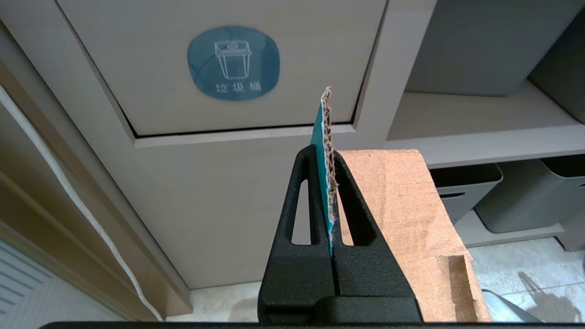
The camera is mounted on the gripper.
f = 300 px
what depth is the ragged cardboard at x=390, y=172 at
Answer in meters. about 0.158 m
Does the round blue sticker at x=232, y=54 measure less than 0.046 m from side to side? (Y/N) N
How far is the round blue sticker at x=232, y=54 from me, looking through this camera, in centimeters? about 31.8 cm
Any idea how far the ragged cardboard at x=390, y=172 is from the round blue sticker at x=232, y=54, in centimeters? about 23.4 cm
